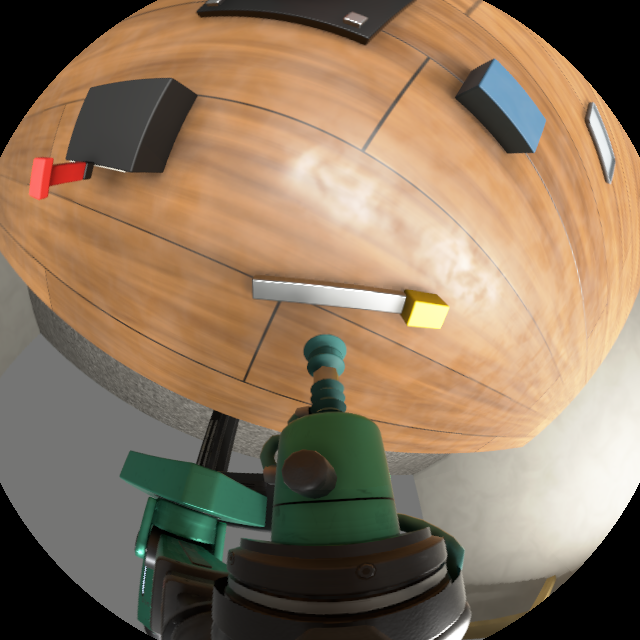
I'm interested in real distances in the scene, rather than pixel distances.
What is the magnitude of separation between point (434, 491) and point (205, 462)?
3.76 m

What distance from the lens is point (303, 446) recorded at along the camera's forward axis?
0.06m

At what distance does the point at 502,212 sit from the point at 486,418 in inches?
17.89

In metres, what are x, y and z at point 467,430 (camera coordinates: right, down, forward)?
(0.351, 0.263, 0.384)

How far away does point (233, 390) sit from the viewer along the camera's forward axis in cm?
26.9

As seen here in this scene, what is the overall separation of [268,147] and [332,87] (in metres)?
0.08

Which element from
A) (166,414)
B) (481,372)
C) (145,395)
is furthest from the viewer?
(166,414)

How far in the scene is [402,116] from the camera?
111mm

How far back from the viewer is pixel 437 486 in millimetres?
2438

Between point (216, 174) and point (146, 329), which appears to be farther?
point (146, 329)

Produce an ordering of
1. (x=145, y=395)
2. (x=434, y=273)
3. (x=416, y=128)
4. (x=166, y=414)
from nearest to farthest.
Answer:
(x=416, y=128)
(x=434, y=273)
(x=145, y=395)
(x=166, y=414)

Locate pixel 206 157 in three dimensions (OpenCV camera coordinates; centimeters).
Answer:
(-9.4, -13.5, 12.6)

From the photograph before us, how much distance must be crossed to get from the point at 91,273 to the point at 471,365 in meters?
0.55

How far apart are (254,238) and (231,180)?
0.181ft

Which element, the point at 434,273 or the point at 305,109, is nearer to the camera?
the point at 305,109

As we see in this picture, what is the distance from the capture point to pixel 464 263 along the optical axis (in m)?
0.18

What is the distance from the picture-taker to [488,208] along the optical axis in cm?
14.8

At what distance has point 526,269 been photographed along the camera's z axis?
18.0cm

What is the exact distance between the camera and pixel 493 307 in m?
0.21

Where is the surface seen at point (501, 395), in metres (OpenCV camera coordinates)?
(0.378, 0.157, 0.319)

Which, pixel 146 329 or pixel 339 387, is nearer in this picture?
pixel 339 387

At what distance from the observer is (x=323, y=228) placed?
16.6 centimetres

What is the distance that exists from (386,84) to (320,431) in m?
0.24
